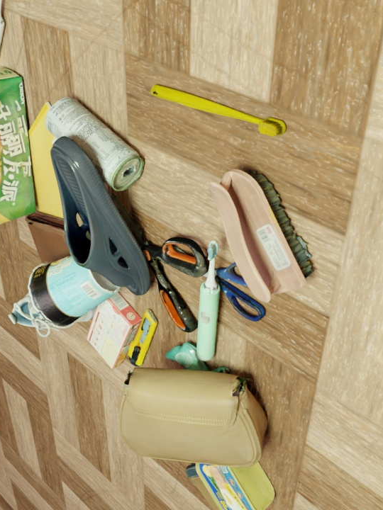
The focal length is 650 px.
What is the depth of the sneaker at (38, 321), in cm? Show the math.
Opposite edges: (13, 303), (88, 321)
Actual span parallel to the image plane ≈ 13.9 cm
Apparent span = √((88 - 13)² + (321 - 303)²) = 77 px
Distance = focal length × actual span / apparent span = 650 × 13.9 / 77 = 117.3 cm
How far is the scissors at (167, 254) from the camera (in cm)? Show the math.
Opposite edges: (115, 196), (182, 330)
Actual span parallel to the image plane ≈ 20.9 cm
Apparent span = √((182 - 115)² + (330 - 196)²) = 150 px
Distance = focal length × actual span / apparent span = 650 × 20.9 / 150 = 90.6 cm
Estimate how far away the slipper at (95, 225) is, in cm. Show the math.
Opposite edges: (57, 139), (143, 295)
Actual span parallel to the image plane ≈ 24.5 cm
Apparent span = √((143 - 57)² + (295 - 139)²) = 178 px
Distance = focal length × actual span / apparent span = 650 × 24.5 / 178 = 89.5 cm
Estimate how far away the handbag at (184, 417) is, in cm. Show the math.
Opposite edges: (120, 408), (268, 423)
Actual span parallel to the image plane ≈ 20.7 cm
Apparent span = √((268 - 120)² + (423 - 408)²) = 149 px
Distance = focal length × actual span / apparent span = 650 × 20.7 / 149 = 90.3 cm
